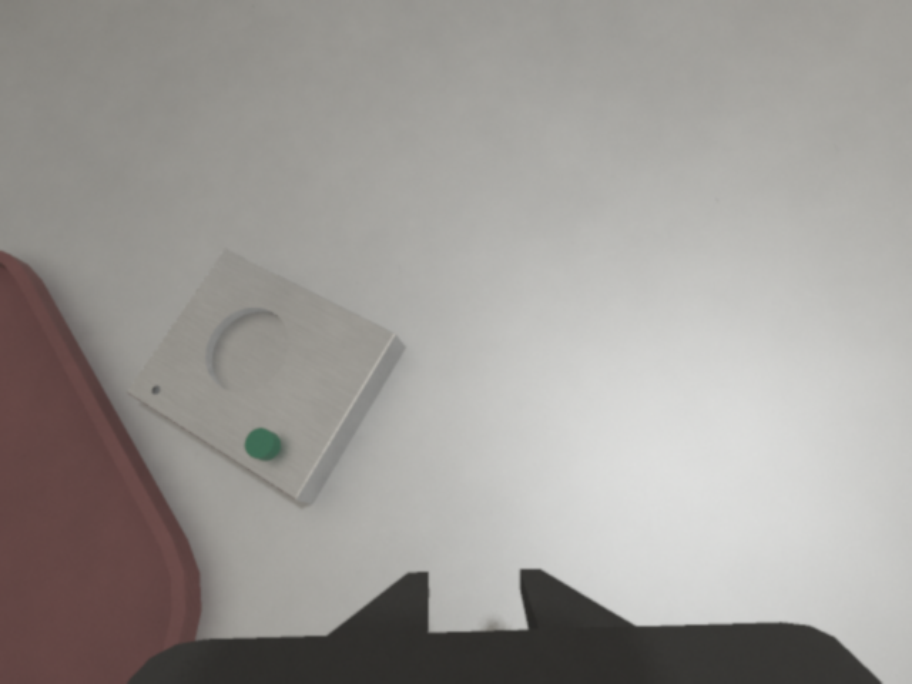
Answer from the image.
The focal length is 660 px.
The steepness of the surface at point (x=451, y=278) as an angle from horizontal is 0°.
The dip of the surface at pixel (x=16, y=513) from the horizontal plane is 0°.
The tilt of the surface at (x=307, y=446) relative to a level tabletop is 0°.
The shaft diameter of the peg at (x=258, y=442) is 13 mm.
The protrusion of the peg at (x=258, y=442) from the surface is 7 mm.
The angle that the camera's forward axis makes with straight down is 22°.
